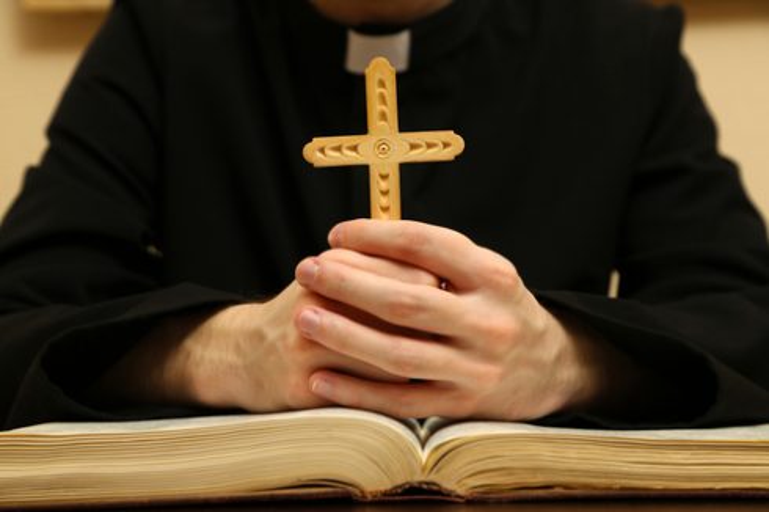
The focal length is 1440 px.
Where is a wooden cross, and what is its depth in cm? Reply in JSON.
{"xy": [383, 143], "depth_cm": 65.4}
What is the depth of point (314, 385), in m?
0.63
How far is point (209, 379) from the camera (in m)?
0.68
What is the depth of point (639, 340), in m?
0.67
